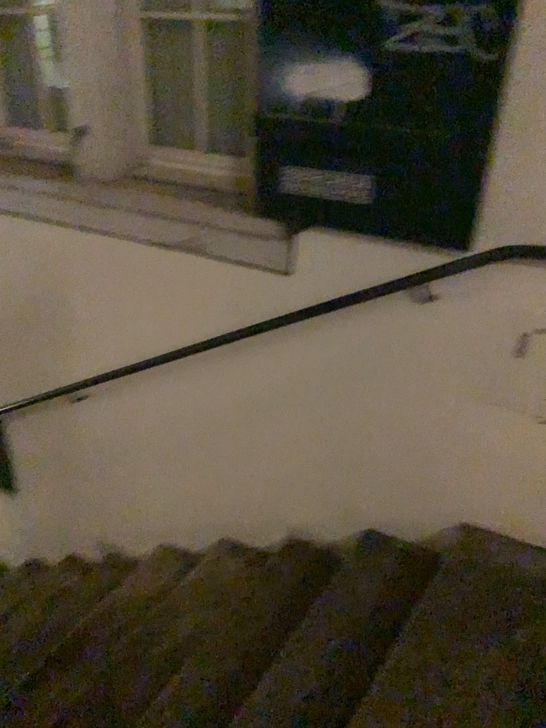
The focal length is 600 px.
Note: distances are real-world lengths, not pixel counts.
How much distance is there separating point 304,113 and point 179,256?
0.66 meters

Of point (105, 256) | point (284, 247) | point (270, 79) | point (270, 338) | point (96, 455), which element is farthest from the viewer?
point (96, 455)

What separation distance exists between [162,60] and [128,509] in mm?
1792

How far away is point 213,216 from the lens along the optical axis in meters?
1.86

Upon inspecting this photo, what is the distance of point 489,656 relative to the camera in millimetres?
1475

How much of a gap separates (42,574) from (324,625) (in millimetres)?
1783

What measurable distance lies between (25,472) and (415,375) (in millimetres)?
2017

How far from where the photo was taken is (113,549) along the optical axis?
9.08 ft

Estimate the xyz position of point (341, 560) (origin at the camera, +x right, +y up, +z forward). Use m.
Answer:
(0.23, -0.69, 2.03)

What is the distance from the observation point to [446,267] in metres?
1.59

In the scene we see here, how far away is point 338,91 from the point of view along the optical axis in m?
1.48

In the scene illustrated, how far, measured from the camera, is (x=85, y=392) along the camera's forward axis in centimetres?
246

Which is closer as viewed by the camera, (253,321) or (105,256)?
(253,321)

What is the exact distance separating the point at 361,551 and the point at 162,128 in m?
1.60

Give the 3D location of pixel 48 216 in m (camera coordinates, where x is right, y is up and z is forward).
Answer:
(-0.78, 0.49, 2.11)

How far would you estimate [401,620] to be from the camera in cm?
174

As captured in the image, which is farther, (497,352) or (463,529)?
(463,529)

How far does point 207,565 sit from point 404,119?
1762 mm

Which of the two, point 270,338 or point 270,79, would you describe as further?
point 270,338

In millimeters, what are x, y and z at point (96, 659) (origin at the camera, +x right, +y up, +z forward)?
(-621, -1076, 2137)

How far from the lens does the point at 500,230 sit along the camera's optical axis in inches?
58.7

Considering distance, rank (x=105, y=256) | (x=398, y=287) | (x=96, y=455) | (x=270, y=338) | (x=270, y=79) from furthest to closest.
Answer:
1. (x=96, y=455)
2. (x=105, y=256)
3. (x=270, y=338)
4. (x=398, y=287)
5. (x=270, y=79)

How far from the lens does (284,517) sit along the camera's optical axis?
2.23 meters
